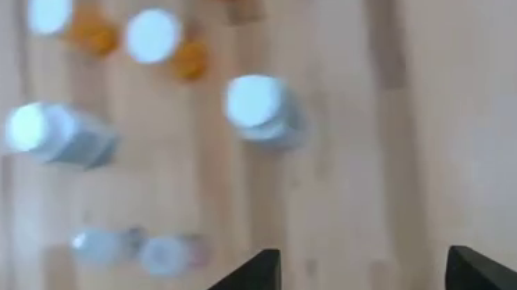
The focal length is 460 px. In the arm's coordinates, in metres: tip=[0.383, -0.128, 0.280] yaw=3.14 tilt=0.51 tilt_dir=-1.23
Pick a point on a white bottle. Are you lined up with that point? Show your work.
White bottle: pixel (53, 132)
Going straight down, the gripper lands at: (393, 255)
Error right in the image ≈ -0.268 m
Error up in the image ≈ 0.099 m
Image right, in the arm's axes = (cos(yaw), sin(yaw)) = (cos(3.14), sin(3.14)) = (-1.000, 0.002)
Image up, in the arm's axes = (-sin(yaw), cos(yaw)) = (-0.002, -1.000)
Move = error right * image right + error up * image up = -0.268 * (-1.000, 0.002) + 0.099 * (-0.002, -1.000) = (0.268, -0.100) m
Goal = tip + move = (0.383, -0.128) + (0.268, -0.100) = (0.651, -0.228) m
Length of the move = sqrt(0.268^2 + (-0.100)^2) = 0.286 m
Lined up (within 0.02 m)? 0.286 >= 0.02, so no
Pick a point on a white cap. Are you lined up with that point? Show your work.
White cap: pixel (49, 9)
Going straight down, the gripper lands at: (393, 255)
Error right in the image ≈ -0.284 m
Error up in the image ≈ 0.209 m
Image right, in the arm's axes = (cos(yaw), sin(yaw)) = (cos(3.14), sin(3.14)) = (-1.000, 0.002)
Image up, in the arm's axes = (-sin(yaw), cos(yaw)) = (-0.002, -1.000)
Move = error right * image right + error up * image up = -0.284 * (-1.000, 0.002) + 0.209 * (-0.002, -1.000) = (0.284, -0.210) m
Goal = tip + move = (0.383, -0.128) + (0.284, -0.210) = (0.667, -0.338) m
Length of the move = sqrt(0.284^2 + (-0.210)^2) = 0.353 m
Lined up (within 0.02 m)? 0.353 >= 0.02, so no
